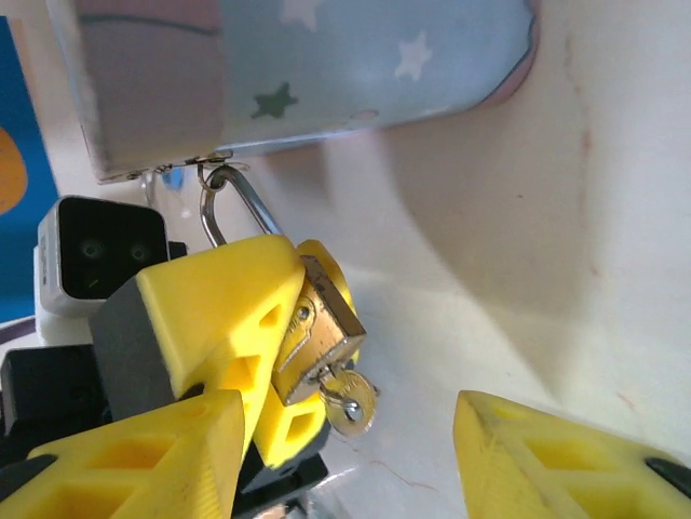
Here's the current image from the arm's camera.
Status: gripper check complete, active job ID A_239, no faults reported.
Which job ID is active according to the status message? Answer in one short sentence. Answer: The active job ID is A_239.
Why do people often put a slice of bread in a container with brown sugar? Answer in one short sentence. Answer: The bread's moisture helps keep the sugar soft.
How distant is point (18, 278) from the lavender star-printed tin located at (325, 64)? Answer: Roughly 72.7 cm in a straight line.
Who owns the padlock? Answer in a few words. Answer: Can't tell from the photo.
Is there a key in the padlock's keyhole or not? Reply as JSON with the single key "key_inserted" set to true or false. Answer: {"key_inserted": true}
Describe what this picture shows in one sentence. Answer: Yellow gripper fingers are seen over a pale surface, with a brass padlock and its key hanging near a pastel container printed with stars.
